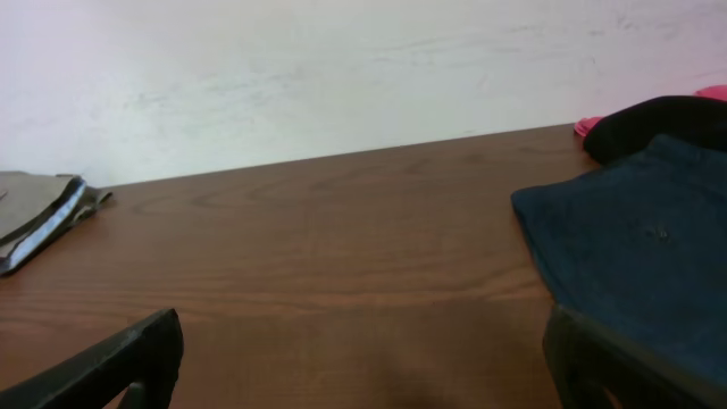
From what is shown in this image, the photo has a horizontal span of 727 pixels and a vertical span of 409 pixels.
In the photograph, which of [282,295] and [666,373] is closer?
[666,373]

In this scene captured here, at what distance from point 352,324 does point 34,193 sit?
576 mm

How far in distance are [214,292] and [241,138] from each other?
1.026ft

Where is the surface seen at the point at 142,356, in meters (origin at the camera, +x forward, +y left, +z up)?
(0.083, 0.049, -0.035)

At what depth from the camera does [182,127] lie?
2.004ft

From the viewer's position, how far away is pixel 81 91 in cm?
59.2

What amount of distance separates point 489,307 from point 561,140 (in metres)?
0.337

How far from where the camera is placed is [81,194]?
23.03 inches

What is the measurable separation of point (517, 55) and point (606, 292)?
36.3 centimetres

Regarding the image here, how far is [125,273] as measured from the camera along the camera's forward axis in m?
0.435

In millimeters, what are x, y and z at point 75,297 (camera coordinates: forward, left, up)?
(412, 321, -106)

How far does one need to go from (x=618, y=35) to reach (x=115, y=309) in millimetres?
706

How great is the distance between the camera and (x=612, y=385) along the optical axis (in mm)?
65

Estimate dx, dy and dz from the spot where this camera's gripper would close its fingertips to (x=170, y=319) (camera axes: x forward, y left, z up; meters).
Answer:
(-0.001, 0.049, 0.005)

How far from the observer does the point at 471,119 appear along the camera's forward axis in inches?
22.35

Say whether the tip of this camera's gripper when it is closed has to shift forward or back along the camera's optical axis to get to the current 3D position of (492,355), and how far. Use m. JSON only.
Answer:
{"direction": "forward", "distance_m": 0.169}

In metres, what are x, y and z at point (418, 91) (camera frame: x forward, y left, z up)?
(0.550, -0.087, 0.166)

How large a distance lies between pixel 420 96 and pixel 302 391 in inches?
17.07

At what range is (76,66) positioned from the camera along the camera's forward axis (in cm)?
57.1

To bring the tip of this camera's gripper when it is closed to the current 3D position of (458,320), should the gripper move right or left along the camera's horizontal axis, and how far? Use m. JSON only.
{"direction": "right", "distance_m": 0.079}

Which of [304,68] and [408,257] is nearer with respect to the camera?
[408,257]

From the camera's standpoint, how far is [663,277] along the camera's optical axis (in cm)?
28.4

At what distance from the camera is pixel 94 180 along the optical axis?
683 millimetres

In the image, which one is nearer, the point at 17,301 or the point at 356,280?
the point at 356,280

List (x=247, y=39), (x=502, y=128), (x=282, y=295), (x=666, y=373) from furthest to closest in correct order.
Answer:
(x=502, y=128) > (x=247, y=39) > (x=282, y=295) > (x=666, y=373)

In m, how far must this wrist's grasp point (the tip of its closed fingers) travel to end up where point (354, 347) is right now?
0.211

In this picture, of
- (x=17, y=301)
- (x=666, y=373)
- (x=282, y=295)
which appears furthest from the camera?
(x=17, y=301)
